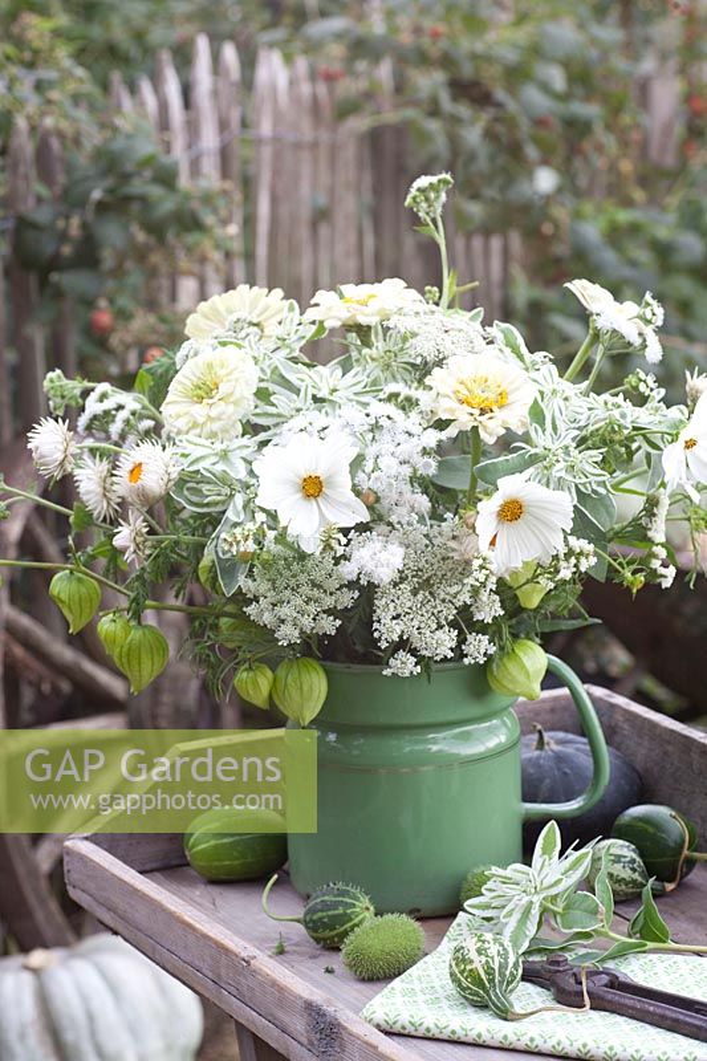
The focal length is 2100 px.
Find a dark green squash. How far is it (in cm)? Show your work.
Location: (572, 779)
Edge pixels: (521, 751), (620, 813)
Span in pixels = sqrt((620 - 521)**2 + (813 - 751)**2) = 117 px
True span ~ 8.0 cm
Depth = focal length * true span / span in pixels = 2100 * 8.0 / 117 = 143.6 cm
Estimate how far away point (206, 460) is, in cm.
123.0
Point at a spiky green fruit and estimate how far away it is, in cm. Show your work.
Location: (384, 947)
Edge pixels: (344, 963), (422, 931)
Span in pixels = sqrt((422 - 344)**2 + (963 - 931)**2) = 84 px
True span ~ 5.0 cm
Depth = focal length * true span / span in pixels = 2100 * 5.0 / 84 = 125.0 cm
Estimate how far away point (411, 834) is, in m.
1.309
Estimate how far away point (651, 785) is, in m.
1.502
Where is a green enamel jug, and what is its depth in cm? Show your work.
Location: (422, 784)
Edge pixels: (289, 864), (584, 691)
Span in pixels = sqrt((584 - 289)**2 + (864 - 691)**2) = 342 px
True span ~ 21.3 cm
Depth = focal length * true span / span in pixels = 2100 * 21.3 / 342 = 130.8 cm
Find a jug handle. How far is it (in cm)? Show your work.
Location: (593, 746)
Edge pixels: (571, 667), (573, 817)
Span in pixels = sqrt((573 - 571)**2 + (817 - 667)**2) = 150 px
True span ~ 9.8 cm
Depth = focal length * true span / span in pixels = 2100 * 9.8 / 150 = 137.2 cm
